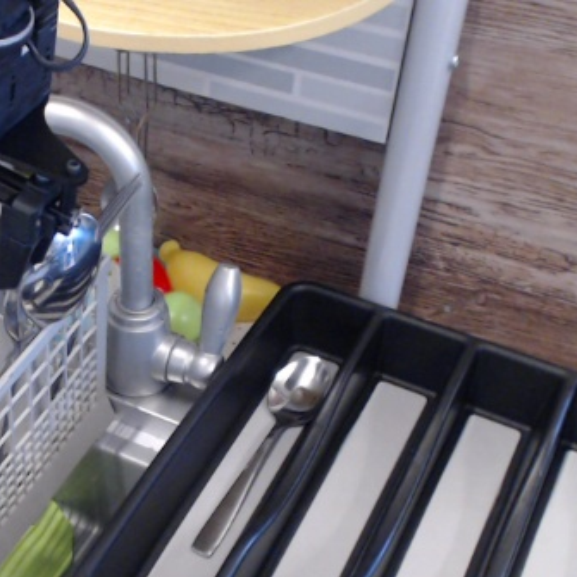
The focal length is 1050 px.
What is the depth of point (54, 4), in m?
0.387
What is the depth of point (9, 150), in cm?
39.7
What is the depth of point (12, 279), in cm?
43.3
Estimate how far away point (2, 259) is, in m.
0.427
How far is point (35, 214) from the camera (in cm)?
40.3
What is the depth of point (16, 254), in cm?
42.0
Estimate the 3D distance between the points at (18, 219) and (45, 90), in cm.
5.5
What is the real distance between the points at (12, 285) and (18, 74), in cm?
8.7
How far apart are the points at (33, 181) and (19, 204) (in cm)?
1.1
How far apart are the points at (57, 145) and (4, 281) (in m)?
0.063
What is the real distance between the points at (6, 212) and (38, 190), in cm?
1.6
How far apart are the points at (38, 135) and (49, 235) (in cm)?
4.6
